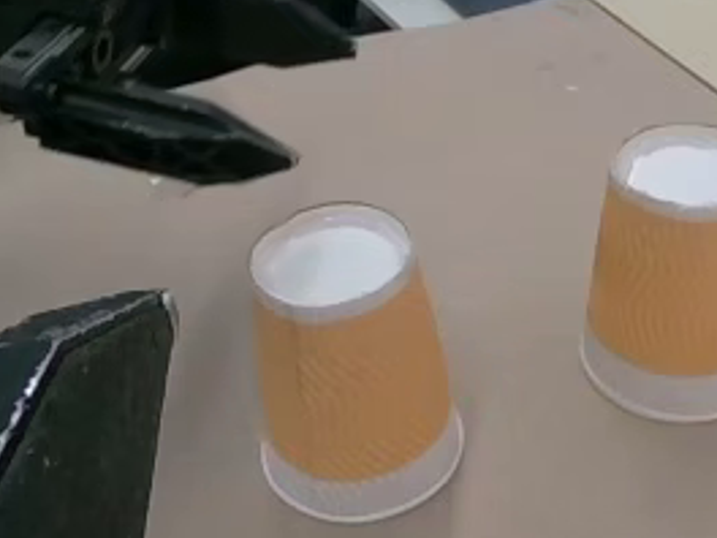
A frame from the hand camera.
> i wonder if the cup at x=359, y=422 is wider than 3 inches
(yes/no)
no
